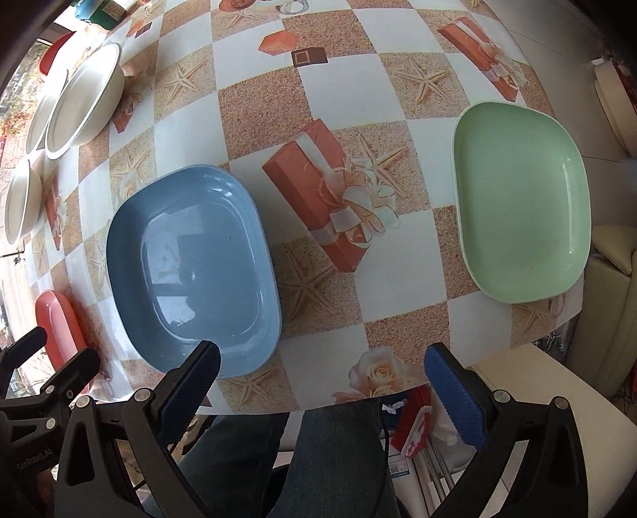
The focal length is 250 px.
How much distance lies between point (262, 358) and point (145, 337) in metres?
0.11

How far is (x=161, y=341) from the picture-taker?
180 millimetres

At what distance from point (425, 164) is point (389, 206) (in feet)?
0.14

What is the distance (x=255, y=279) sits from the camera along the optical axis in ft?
0.55

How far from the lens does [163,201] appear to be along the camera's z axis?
6.32 inches

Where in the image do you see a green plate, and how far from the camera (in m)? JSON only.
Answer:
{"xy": [522, 199], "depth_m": 0.140}

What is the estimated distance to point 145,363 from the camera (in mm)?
206

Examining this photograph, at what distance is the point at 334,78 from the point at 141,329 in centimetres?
25.9

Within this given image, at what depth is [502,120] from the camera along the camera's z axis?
126 millimetres

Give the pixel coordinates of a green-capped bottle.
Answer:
(95,12)

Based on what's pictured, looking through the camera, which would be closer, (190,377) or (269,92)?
(190,377)

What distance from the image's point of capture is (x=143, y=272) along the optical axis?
177mm

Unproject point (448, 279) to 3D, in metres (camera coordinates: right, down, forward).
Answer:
(0.096, 0.006, 0.162)

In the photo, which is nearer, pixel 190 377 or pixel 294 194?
pixel 190 377

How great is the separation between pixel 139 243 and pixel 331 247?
6.46 inches

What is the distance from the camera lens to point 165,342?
7.12 inches

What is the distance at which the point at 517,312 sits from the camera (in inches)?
6.27

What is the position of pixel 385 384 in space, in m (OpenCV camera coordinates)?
(0.056, 0.092, 0.178)
